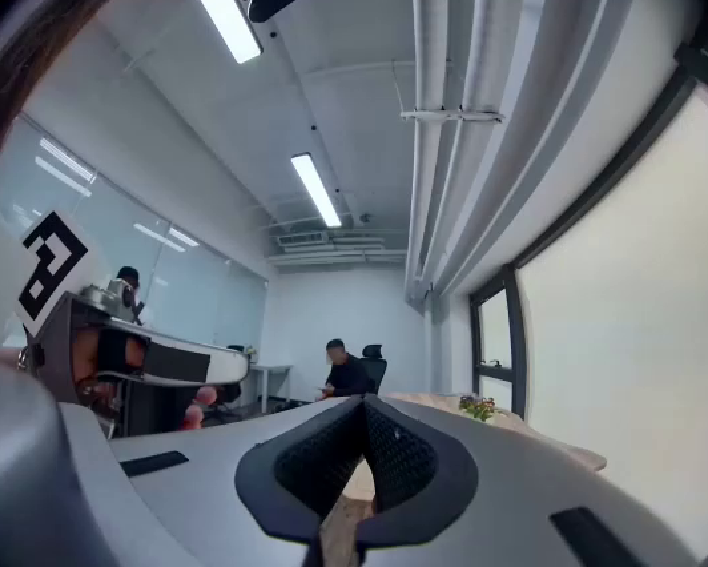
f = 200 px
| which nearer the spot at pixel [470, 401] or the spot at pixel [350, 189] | The spot at pixel [470, 401]. |
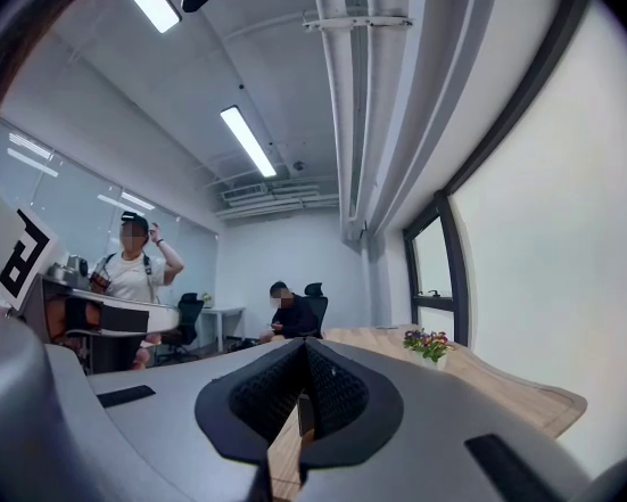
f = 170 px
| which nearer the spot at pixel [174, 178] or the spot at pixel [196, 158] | The spot at pixel [174, 178]. |
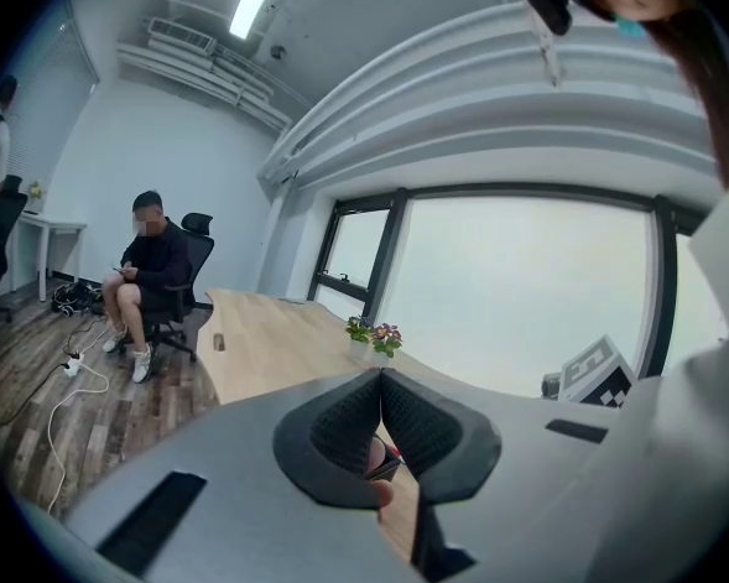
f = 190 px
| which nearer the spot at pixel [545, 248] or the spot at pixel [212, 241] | The spot at pixel [545, 248]. |
